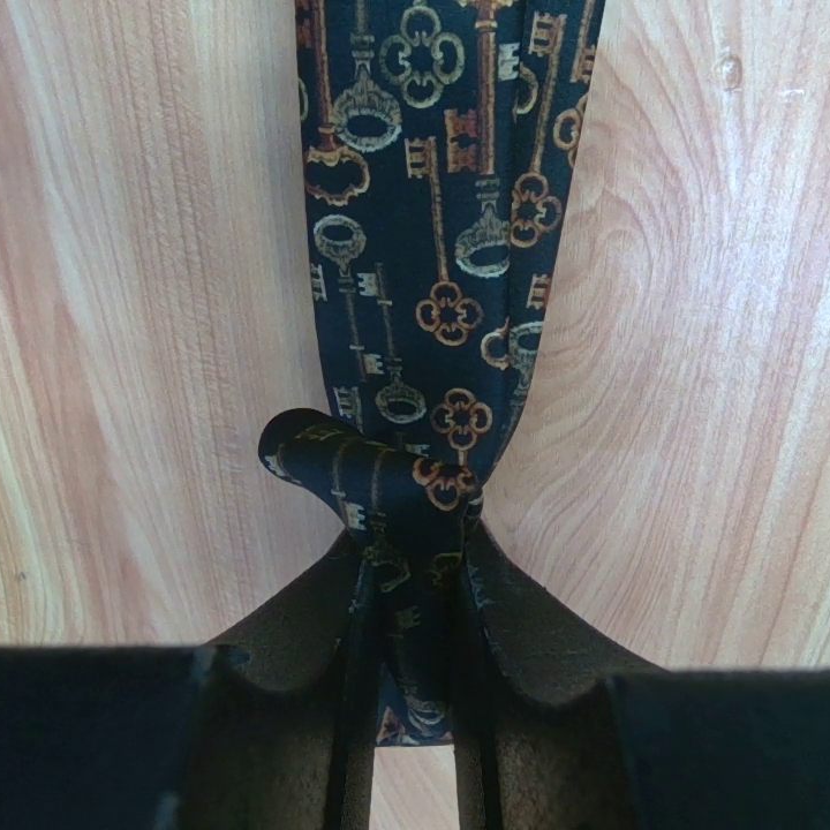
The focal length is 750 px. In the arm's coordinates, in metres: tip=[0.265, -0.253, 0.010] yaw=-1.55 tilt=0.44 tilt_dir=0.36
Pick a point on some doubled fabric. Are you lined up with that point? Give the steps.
Doubled fabric: pixel (445, 82)
Spot straight below the gripper: (419, 517)
Gap right in the image: about 0.005 m
Gap up in the image: about 0.080 m
Image right, in the arm's axes = (cos(yaw), sin(yaw)) = (cos(-1.55), sin(-1.55)) = (0.021, -1.000)
Image up, in the arm's axes = (-sin(yaw), cos(yaw)) = (1.000, 0.021)
Move = gap right * image right + gap up * image up = 0.005 * (0.021, -1.000) + 0.080 * (1.000, 0.021) = (0.080, -0.003) m
Target = tip + move = (0.265, -0.253) + (0.080, -0.003) = (0.345, -0.256) m
Distance to move = sqrt(0.080^2 + (-0.003)^2) = 0.080 m
Lined up (within 0.02 m)? 0.080 >= 0.02, so no
